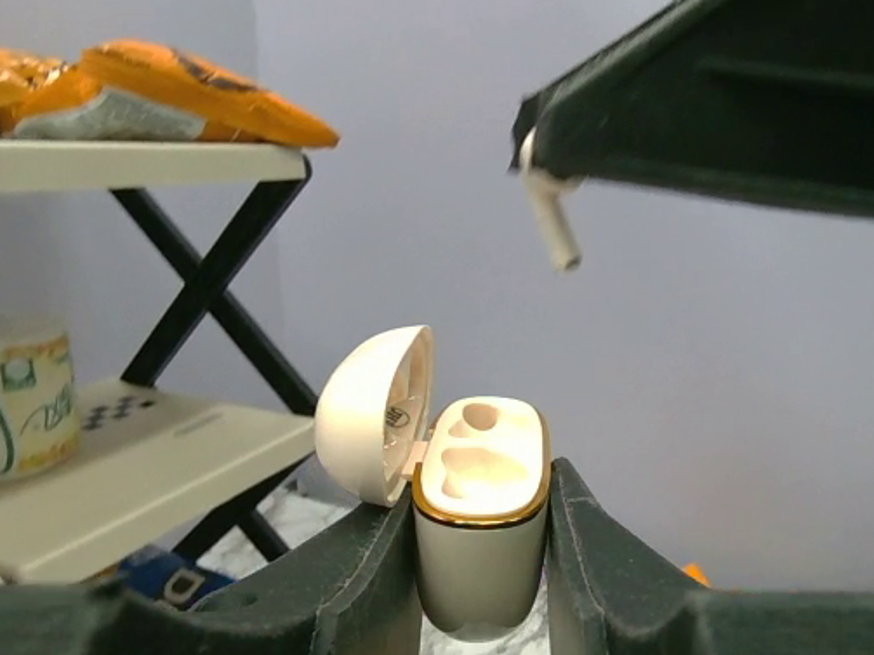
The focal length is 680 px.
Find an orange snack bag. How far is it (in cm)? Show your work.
Position in the image: (176, 79)
Edges: (94, 48), (334, 144)
Size in the image = sqrt((334 - 94)^2 + (144 - 48)^2) = 258 px
True size ≈ 15.6 cm
Depth = focal length * true size / size in the image = 680 * 15.6 / 258 = 41.1 cm
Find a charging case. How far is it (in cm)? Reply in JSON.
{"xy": [478, 469], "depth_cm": 11.5}
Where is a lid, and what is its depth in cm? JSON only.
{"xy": [374, 403], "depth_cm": 10.4}
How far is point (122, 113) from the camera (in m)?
0.364
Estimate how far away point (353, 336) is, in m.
0.837
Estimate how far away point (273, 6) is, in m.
0.746
